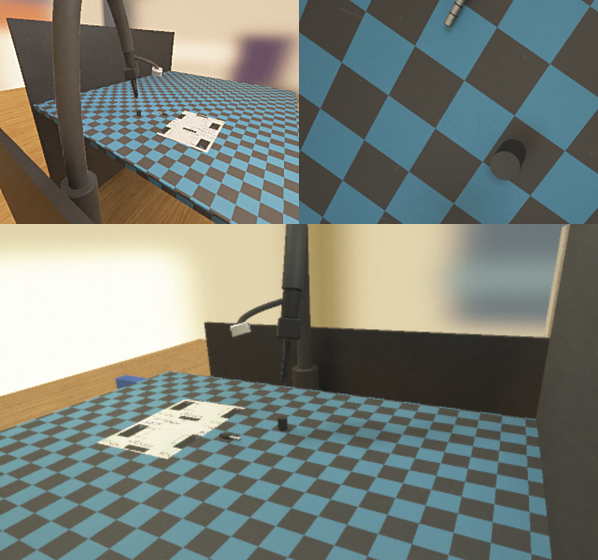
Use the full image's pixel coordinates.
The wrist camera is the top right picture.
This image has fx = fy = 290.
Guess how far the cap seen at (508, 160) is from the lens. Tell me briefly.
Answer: The cap seen at (508, 160) is at a depth of 19.7 centimeters.
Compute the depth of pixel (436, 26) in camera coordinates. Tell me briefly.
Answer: From where the picture was taken, pixel (436, 26) is about 23.1 centimeters away.
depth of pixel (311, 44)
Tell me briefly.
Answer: The z-distance from the camera to pixel (311, 44) is 27.6 centimeters.
